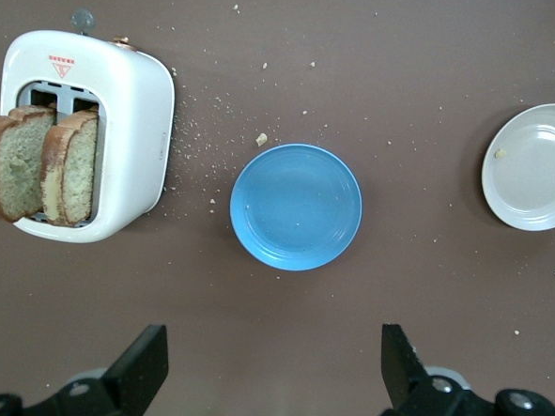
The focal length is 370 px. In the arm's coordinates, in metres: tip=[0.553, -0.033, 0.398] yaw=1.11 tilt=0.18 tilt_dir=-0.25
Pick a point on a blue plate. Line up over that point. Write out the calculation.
Blue plate: at (296, 206)
Spot straight below the gripper: (281, 167)
Gap right in the image ≈ 0.021 m
Gap up in the image ≈ -0.062 m
Image right, in the arm's axes = (cos(yaw), sin(yaw)) = (cos(1.11), sin(1.11)) = (0.445, 0.896)
Image up, in the arm's axes = (-sin(yaw), cos(yaw)) = (-0.896, 0.445)
Move = gap right * image right + gap up * image up = 0.021 * (0.445, 0.896) + (-0.062) * (-0.896, 0.445) = (0.065, -0.009) m
Goal = tip + move = (0.553, -0.033) + (0.065, -0.009) = (0.618, -0.042) m
Distance to move = sqrt(0.065^2 + (-0.009)^2) = 0.066 m
Lined up already (within 0.02 m)? 0.066 >= 0.02, so no
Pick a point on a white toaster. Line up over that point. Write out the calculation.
White toaster: at (128, 106)
Spot straight below the gripper: (281, 167)
Gap right in the image ≈ -0.157 m
Gap up in the image ≈ 0.097 m
Image right, in the arm's axes = (cos(yaw), sin(yaw)) = (cos(1.11), sin(1.11)) = (0.445, 0.896)
Image up, in the arm's axes = (-sin(yaw), cos(yaw)) = (-0.896, 0.445)
Move = gap right * image right + gap up * image up = -0.157 * (0.445, 0.896) + 0.097 * (-0.896, 0.445) = (-0.157, -0.098) m
Goal = tip + move = (0.553, -0.033) + (-0.157, -0.098) = (0.396, -0.131) m
Distance to move = sqrt((-0.157)^2 + (-0.098)^2) = 0.185 m
Lined up already (within 0.02 m)? 0.185 >= 0.02, so no
